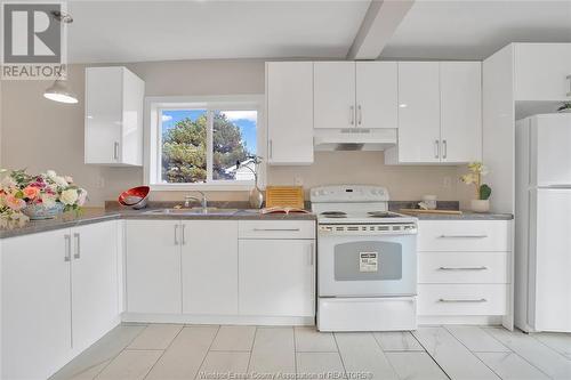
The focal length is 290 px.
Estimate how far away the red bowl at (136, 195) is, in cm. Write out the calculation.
Opposite edges: (118, 201), (150, 190)
Real size: about 33.0 cm
Size in the image = sqrt((150 - 118)^2 + (201 - 190)^2) = 34 px
Distance = focal length * real size / size in the image = 290 * 33.0 / 34 = 281.5 cm
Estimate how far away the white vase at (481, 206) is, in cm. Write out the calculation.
Opposite edges: (470, 205), (490, 205)
Real size: about 16.4 cm
Size in the image = 490 - 470 = 20 px
Distance = focal length * real size / size in the image = 290 * 16.4 / 20 = 237.8 cm
